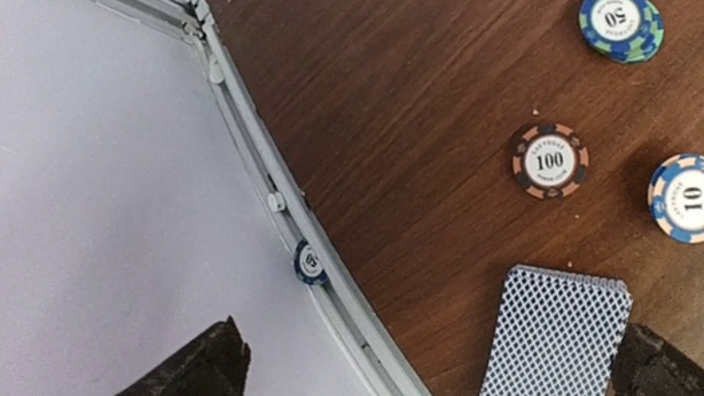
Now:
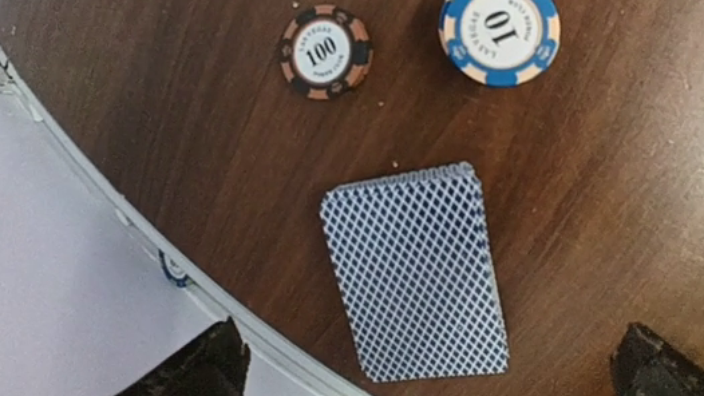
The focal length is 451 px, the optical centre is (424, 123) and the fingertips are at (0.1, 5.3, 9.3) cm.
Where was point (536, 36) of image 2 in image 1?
out of view
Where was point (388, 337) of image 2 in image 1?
[511, 391]
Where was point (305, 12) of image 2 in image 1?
[544, 123]
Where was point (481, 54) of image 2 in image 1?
[673, 213]
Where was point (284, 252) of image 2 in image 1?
[445, 297]
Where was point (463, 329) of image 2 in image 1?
out of view
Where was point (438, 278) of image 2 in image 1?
[573, 359]
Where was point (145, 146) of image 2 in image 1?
[347, 164]
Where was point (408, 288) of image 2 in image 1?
[547, 359]
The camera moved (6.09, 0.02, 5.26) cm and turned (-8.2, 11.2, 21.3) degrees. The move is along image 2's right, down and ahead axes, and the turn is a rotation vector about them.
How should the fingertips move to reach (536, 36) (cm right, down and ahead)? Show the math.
Match in image 1: out of view, so can't triangulate
Depth ≈ 14.8 cm
Right of the camera = (x − centre x) × depth ÷ focal length = (536 − 424) × 14.8 ÷ 451 = 3.7 cm
Down from the camera = (y − centre y) × depth ÷ focal length = (36 − 123) × 14.8 ÷ 451 = -2.9 cm
From the fingertips = (right, down, depth) − fingertips = (3.7, -2.9, 14.8) − (0.1, 5.3, 9.3) = (3.6, -8.2, 5.5) cm
Between the fingers? no
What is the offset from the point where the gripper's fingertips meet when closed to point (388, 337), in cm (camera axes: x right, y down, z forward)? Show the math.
Match in image 1: (511, 391)
Lens distortion: too large to triangulate
Depth ≈ 17.3 cm
Right of the camera ≈ -1.5 cm
Down from the camera ≈ 8.9 cm
From the fingertips = (right, down, depth) − fingertips = (-1.5, 8.9, 17.3) − (0.1, 5.3, 9.3) = (-1.6, 3.6, 8.0) cm
Between the fingers? no
